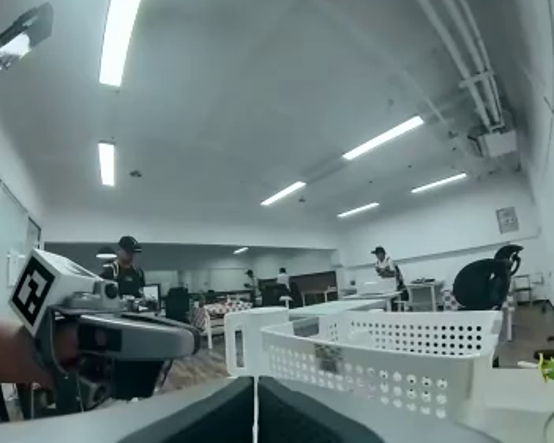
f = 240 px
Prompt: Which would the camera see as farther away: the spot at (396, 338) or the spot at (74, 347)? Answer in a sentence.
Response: Of the two, the spot at (396, 338) and the spot at (74, 347), the farther is the spot at (396, 338).

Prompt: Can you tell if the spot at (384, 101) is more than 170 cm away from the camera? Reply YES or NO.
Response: YES.

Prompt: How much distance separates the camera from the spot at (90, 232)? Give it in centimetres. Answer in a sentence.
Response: Measured from the camera, the spot at (90, 232) is 415.5 cm away.

